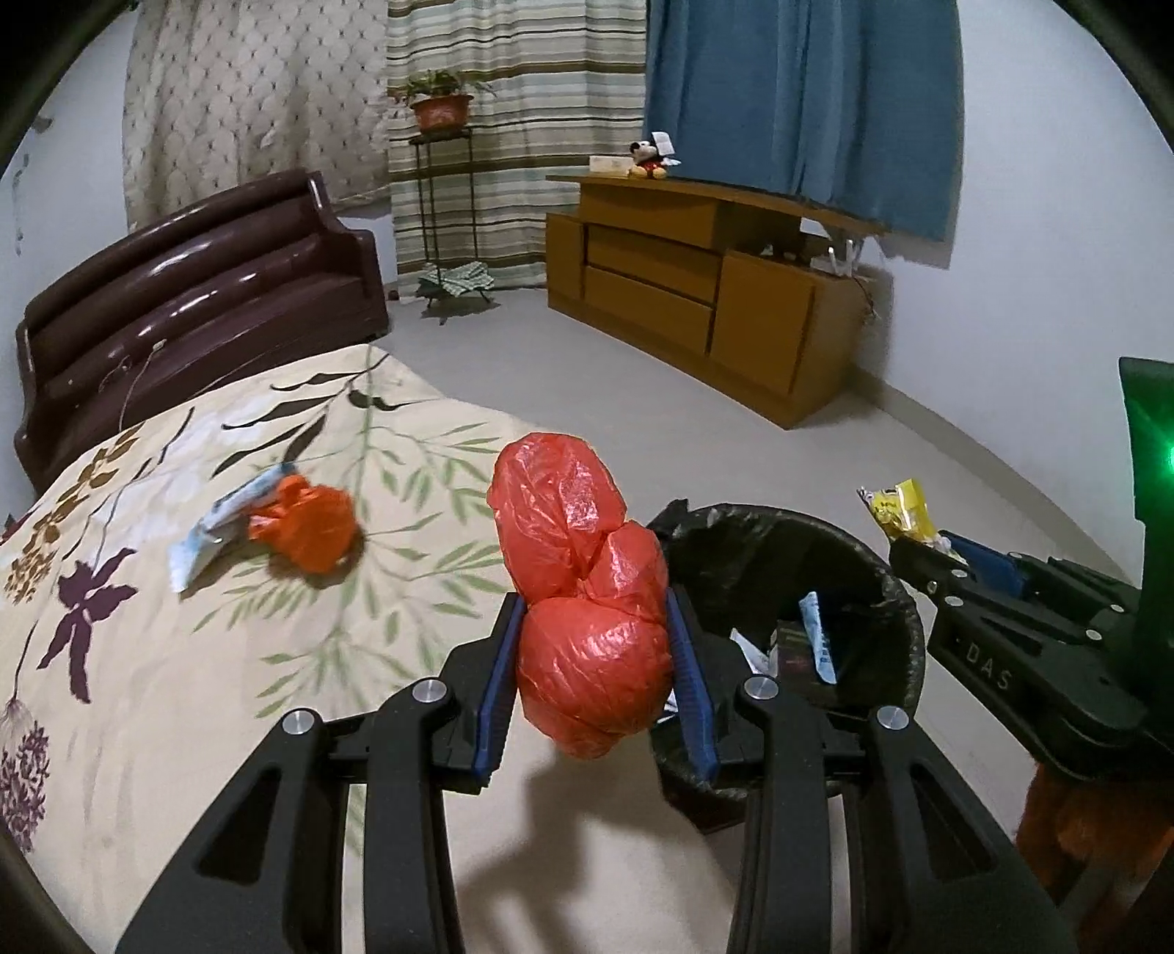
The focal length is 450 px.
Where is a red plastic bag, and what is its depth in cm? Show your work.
Location: (588, 574)
Opposite edges: (526, 601), (667, 578)
Apparent size = sqrt((667 - 526)**2 + (601 - 578)**2) = 143 px
True size ~ 3.6 cm
Distance from the camera = focal length * true size / apparent size = 450 * 3.6 / 143 = 11.3 cm
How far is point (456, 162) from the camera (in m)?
1.702
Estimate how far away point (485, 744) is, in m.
0.066
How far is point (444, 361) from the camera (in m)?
1.673
